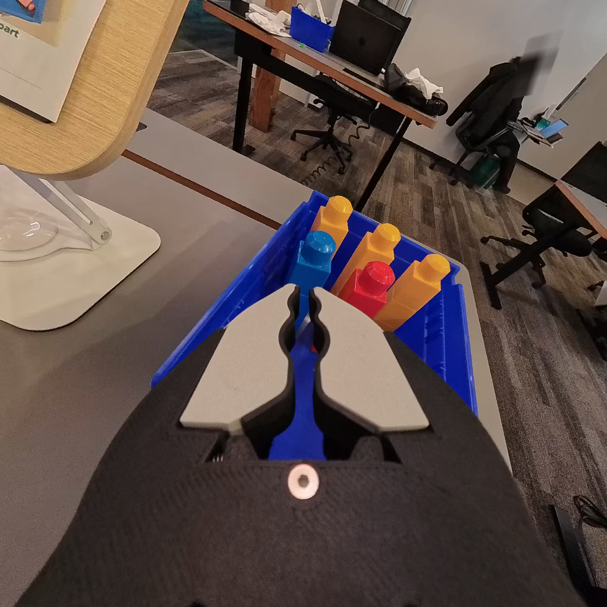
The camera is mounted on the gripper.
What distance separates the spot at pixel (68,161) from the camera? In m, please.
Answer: 0.132
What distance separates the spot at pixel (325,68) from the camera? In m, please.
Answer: 1.195
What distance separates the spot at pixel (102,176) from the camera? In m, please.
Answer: 0.362
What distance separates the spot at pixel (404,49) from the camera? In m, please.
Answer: 3.159
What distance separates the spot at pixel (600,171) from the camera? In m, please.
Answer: 2.077
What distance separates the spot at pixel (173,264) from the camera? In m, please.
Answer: 0.315
